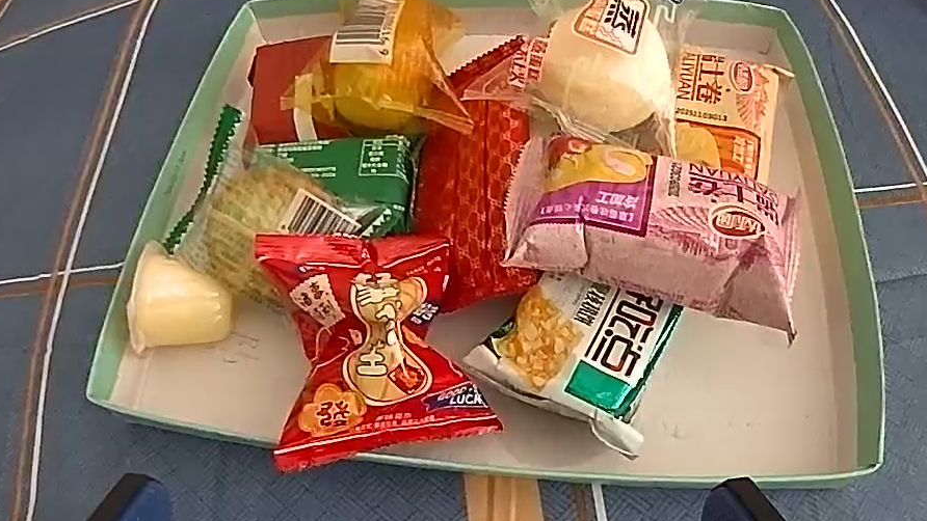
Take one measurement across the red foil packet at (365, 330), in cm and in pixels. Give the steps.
True size ≈ 7.3 cm
Edge pixels: (347, 236), (388, 444)
Size in the image = sqrt((388 - 347)^2 + (444 - 236)^2) = 212 px
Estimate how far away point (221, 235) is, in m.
0.227
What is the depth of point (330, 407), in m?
0.193
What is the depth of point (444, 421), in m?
0.206
